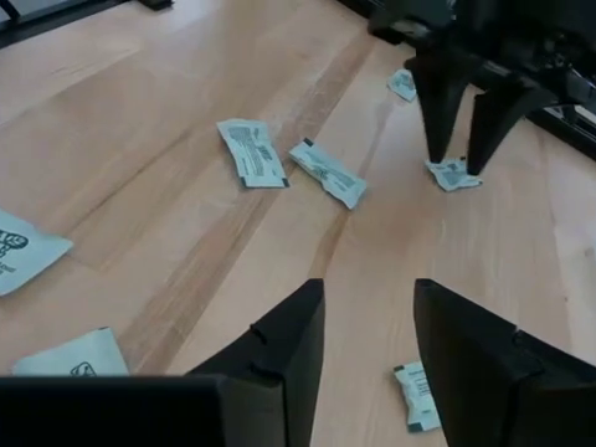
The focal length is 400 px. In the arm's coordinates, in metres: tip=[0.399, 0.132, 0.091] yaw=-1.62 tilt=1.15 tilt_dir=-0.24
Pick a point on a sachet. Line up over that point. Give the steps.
Sachet: at (453, 174)
Spot straight below the gripper: (265, 409)
Offset right in the picture ≈ 0.147 m
Offset up in the picture ≈ 0.221 m
Picture right, in the arm's axes = (cos(yaw), sin(yaw)) = (cos(-1.62), sin(-1.62)) = (-0.049, -0.999)
Picture up, in the arm's axes = (-sin(yaw), cos(yaw)) = (0.999, -0.049)
Move = offset right × picture right + offset up × picture up = 0.147 × (-0.049, -0.999) + 0.221 × (0.999, -0.049) = (0.214, -0.158) m
New position = tip + move = (0.399, 0.132) + (0.214, -0.158) = (0.613, -0.026) m
Distance to move = √(0.214² + (-0.158)²) = 0.266 m
Lined up before moving (within 0.02 m)? 0.266 ≥ 0.02, so no
